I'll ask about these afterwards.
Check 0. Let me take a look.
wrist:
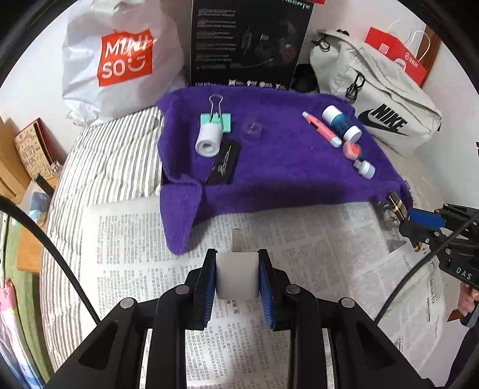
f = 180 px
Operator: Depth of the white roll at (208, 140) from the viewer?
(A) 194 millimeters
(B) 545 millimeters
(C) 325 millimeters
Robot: A
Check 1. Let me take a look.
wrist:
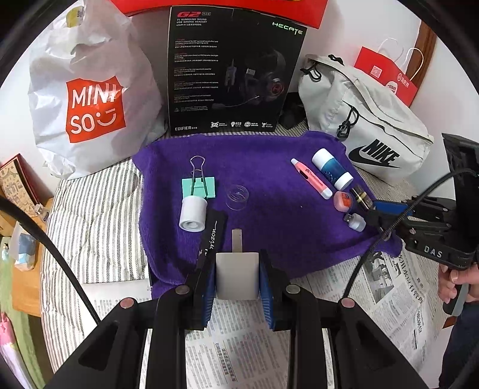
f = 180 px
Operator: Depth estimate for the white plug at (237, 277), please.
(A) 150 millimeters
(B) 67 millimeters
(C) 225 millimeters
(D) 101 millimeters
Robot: D
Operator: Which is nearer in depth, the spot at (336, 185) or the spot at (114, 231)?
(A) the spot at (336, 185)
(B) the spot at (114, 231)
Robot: B
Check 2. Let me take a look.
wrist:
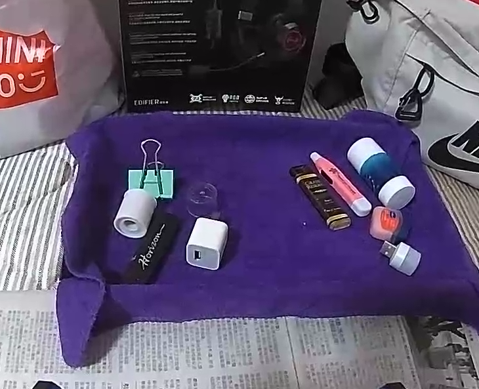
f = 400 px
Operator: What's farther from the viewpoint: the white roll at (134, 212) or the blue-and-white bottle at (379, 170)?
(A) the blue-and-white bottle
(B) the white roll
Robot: A
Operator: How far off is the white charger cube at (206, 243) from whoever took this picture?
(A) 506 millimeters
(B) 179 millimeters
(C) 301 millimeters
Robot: C
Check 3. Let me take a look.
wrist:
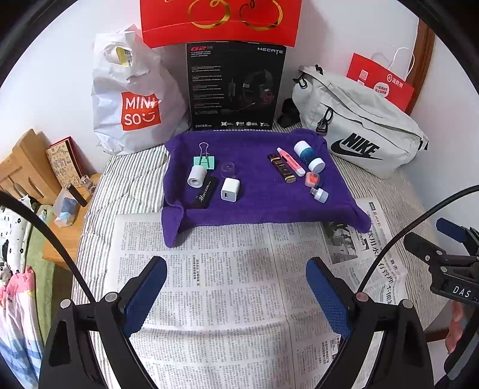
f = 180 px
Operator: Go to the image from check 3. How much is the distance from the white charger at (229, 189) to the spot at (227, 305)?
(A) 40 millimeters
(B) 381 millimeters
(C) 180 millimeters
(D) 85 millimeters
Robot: C
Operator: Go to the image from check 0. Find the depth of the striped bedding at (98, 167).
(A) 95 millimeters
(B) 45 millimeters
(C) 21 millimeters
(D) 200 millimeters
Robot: D
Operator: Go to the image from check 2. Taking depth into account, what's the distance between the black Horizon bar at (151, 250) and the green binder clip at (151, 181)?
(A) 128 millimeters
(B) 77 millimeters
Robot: B
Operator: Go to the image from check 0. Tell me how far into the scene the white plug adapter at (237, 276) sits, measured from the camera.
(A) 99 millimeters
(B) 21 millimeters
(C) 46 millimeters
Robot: A
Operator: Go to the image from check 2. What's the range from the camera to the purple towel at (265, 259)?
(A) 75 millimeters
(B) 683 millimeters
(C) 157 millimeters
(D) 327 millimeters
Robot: D
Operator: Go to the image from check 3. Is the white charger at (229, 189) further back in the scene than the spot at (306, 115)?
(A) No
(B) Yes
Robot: A
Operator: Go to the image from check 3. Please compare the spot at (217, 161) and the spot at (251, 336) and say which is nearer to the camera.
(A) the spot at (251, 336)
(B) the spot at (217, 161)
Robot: A
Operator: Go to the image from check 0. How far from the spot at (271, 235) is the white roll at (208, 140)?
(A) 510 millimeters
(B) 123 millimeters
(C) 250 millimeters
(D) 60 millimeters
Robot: B
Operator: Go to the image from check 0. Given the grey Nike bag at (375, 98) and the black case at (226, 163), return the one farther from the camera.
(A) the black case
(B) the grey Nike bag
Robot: B
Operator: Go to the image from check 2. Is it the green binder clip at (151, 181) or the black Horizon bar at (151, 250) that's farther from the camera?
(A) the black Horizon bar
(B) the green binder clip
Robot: B
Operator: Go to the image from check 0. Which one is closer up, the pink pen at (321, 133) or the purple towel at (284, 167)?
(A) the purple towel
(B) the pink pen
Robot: A
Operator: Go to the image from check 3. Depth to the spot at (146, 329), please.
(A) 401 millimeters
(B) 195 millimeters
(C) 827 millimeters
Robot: B
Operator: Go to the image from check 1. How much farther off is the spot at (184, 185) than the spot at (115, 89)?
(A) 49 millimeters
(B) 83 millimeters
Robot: B
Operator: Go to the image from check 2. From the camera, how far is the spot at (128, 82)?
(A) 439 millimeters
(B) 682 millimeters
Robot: A
